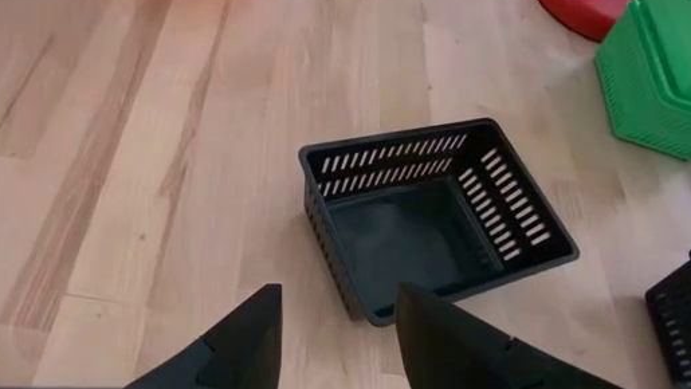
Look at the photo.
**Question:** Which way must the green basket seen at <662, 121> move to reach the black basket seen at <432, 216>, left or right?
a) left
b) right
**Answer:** a) left

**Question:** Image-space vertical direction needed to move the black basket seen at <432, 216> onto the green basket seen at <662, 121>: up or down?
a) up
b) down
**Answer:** a) up

